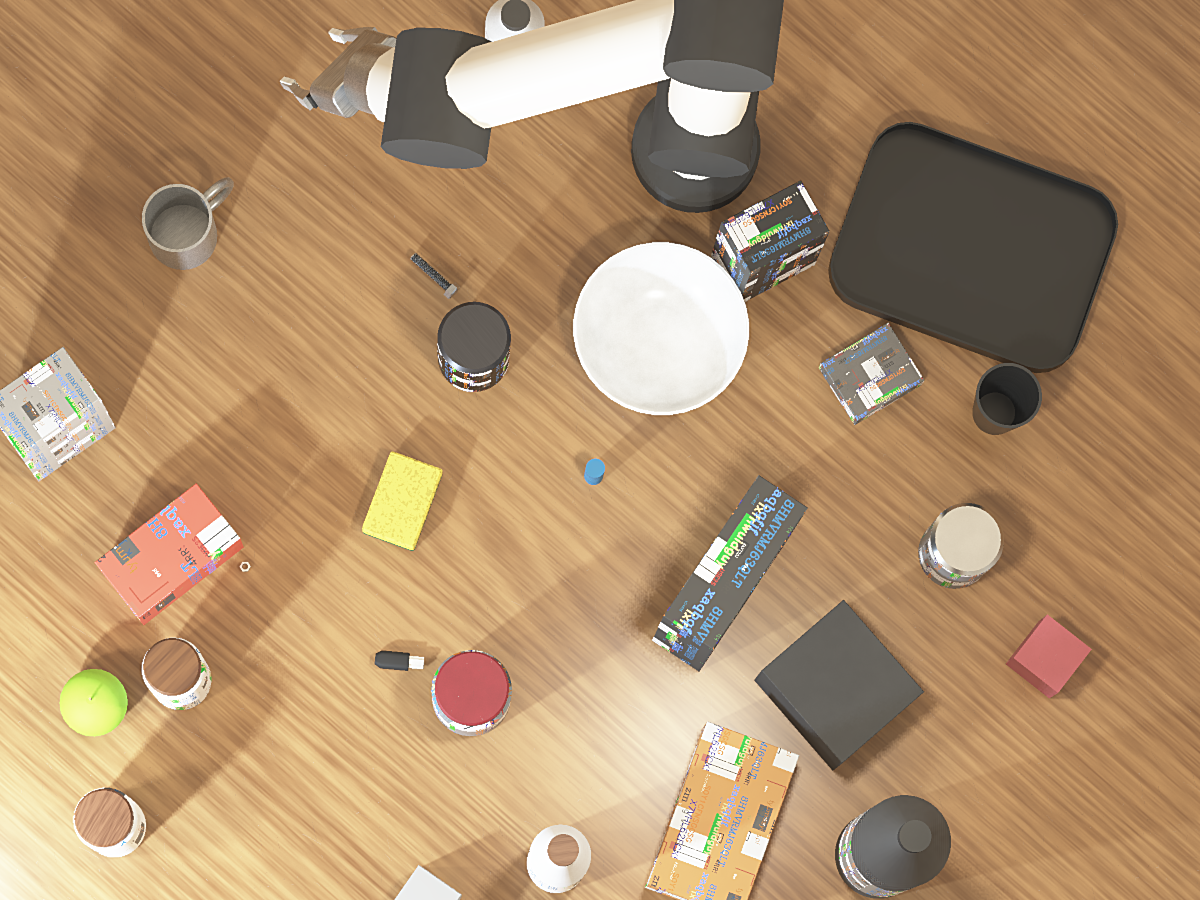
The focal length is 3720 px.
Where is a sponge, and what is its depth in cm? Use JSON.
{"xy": [402, 501], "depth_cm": 378.9}
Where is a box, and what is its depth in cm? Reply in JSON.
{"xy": [169, 554], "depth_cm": 372.8}
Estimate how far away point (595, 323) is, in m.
3.833
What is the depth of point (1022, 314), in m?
3.870
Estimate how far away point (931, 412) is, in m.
3.852
